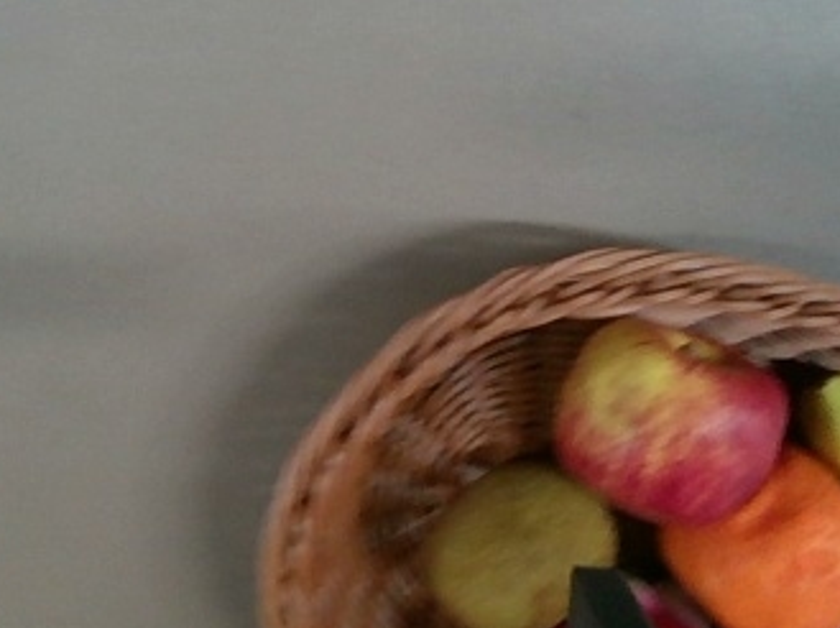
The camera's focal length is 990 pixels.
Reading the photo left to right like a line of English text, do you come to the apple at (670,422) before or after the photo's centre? after
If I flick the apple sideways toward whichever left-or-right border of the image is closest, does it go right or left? right
